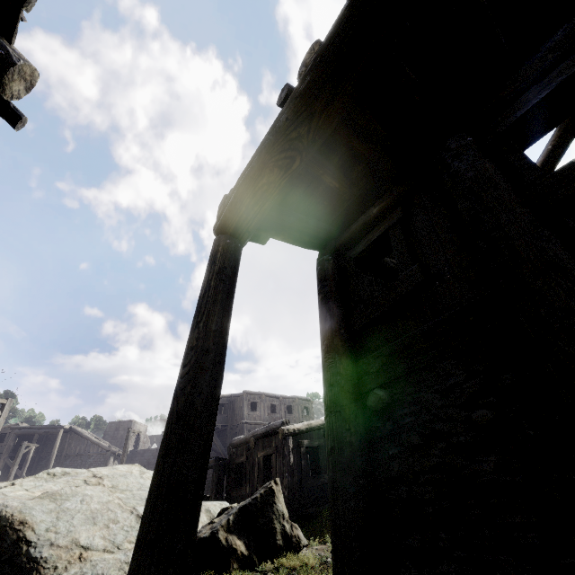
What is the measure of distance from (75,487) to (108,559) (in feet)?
6.07

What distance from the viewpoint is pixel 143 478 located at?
26.2 feet

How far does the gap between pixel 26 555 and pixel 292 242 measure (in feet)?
22.5

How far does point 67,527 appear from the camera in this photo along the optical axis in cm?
539

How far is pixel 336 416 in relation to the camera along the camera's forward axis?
3.63m

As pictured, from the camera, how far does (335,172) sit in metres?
4.18

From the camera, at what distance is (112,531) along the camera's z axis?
18.9 feet

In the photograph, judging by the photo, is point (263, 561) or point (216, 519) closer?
point (263, 561)

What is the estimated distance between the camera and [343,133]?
11.9ft

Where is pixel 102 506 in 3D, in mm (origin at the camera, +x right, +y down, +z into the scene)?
(-3969, 4702, 6180)

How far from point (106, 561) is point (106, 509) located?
1065 millimetres

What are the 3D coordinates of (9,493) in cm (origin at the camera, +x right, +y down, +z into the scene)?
(-552, 409, 571)

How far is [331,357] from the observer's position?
4109 mm

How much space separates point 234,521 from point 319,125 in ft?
24.2

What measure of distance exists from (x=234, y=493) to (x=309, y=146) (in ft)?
46.7

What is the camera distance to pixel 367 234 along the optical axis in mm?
4625

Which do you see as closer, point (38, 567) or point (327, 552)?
point (38, 567)

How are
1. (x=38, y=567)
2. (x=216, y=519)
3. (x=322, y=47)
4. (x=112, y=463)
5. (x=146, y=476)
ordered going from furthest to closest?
1. (x=112, y=463)
2. (x=146, y=476)
3. (x=216, y=519)
4. (x=38, y=567)
5. (x=322, y=47)

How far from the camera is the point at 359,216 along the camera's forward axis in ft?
16.9

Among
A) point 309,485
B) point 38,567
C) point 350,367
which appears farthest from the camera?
point 309,485

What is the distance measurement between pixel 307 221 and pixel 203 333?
9.00 feet

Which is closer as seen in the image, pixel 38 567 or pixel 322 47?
pixel 322 47

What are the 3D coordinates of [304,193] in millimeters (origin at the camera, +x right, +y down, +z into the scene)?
(264, -1489, 4559)
